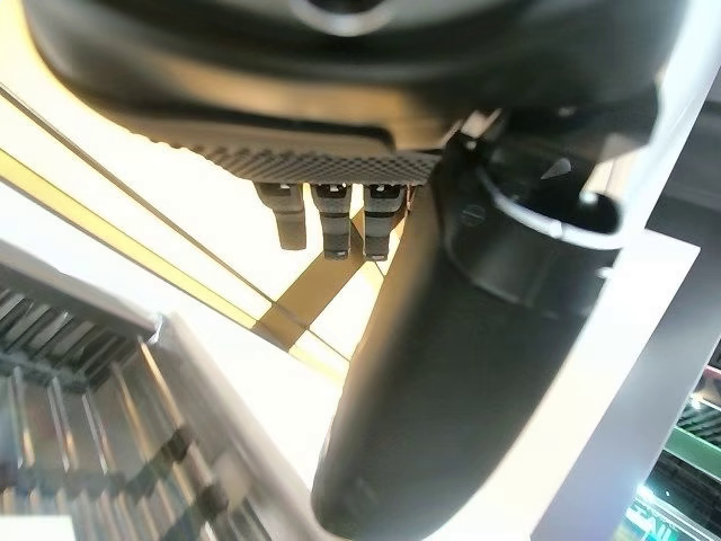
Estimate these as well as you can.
Question: What is the depth value of the point at (166,358)?
A. 234 mm
B. 512 mm
C. 346 mm
D. 158 mm
Answer: C.

Question: What is the depth value of the point at (397,410)?
A. 45 mm
B. 74 mm
C. 121 mm
Answer: B.

Question: Would you say the point at (183,348) is behind the point at (211,433), depth-wise, from the camera's view?
A. No
B. Yes
Answer: B.

Question: Depth of the point at (73,372) minus depth of the point at (376,494)?
A. 145 mm
B. 58 mm
C. 229 mm
D. 91 mm
Answer: C.

Question: Please report the distance between the lens and the point at (373,459).
A. 39 mm
B. 81 mm
Answer: B.

